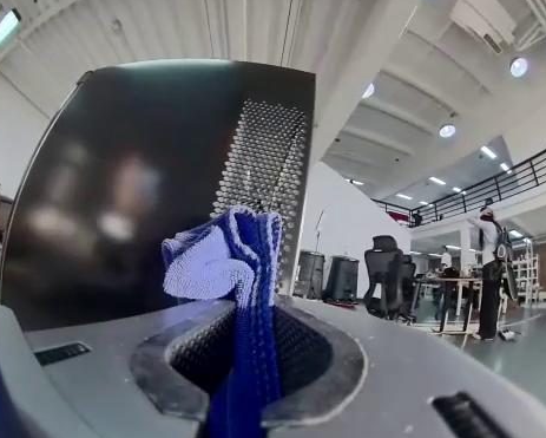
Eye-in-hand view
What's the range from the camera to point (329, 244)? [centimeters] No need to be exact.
Approximately 398 centimeters.
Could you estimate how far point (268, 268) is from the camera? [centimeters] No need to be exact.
Approximately 10 centimeters.
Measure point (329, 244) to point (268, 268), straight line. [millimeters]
Approximately 4124 millimeters.
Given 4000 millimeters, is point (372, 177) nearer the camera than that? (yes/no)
No.
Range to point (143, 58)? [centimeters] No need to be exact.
Approximately 136 centimeters.
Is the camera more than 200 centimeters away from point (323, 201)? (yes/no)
Yes.
